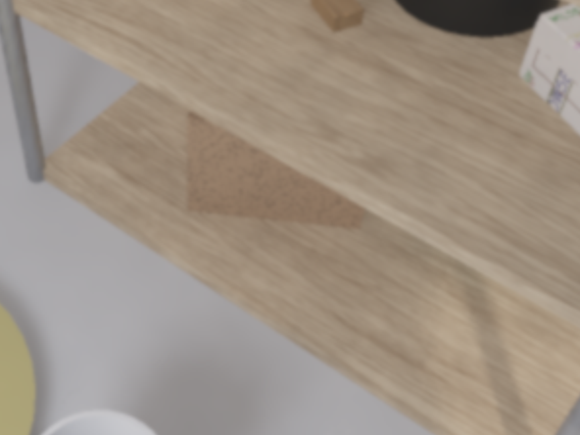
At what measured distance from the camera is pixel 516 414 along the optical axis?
24.50 inches

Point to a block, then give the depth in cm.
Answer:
[338,6], 59.2 cm

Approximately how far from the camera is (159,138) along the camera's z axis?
0.75 metres

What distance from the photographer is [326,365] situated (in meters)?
0.65

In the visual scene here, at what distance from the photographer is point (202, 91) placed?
1.823 ft

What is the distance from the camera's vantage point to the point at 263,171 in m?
0.67

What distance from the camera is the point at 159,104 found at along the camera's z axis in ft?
2.54

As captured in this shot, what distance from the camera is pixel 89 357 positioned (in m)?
0.63

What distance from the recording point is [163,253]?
27.04 inches
